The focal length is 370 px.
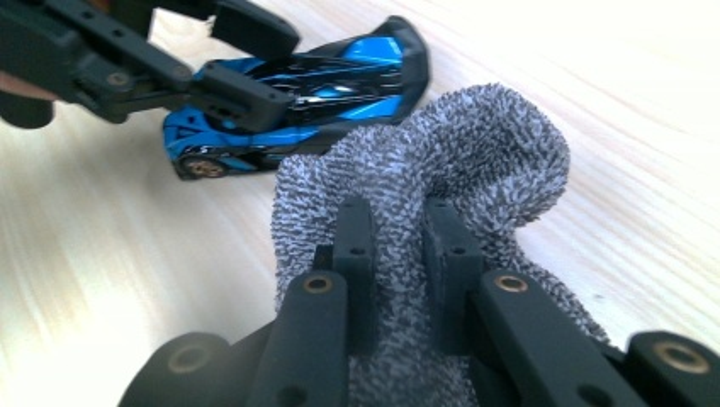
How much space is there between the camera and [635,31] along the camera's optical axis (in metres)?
0.193

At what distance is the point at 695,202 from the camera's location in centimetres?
15.2

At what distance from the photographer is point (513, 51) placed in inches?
7.99

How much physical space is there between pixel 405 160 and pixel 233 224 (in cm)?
13.2

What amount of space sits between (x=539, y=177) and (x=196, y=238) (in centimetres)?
16.9

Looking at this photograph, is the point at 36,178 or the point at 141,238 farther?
the point at 36,178

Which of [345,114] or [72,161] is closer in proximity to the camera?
[345,114]

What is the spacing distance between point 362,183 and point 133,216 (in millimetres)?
175

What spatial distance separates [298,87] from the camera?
0.177 m

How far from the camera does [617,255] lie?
0.150 metres

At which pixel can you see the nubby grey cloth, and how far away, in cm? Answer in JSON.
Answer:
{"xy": [450, 160], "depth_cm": 8.8}

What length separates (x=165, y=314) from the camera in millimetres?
178

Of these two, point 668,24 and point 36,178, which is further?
point 36,178

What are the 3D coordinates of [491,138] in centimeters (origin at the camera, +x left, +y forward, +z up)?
(-3.1, 8.6, 1.5)

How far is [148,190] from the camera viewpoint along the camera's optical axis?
0.213 meters

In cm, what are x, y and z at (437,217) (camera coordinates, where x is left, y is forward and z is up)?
(-1.7, 8.1, -0.3)

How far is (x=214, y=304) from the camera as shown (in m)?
0.176

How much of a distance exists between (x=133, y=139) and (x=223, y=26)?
0.106m
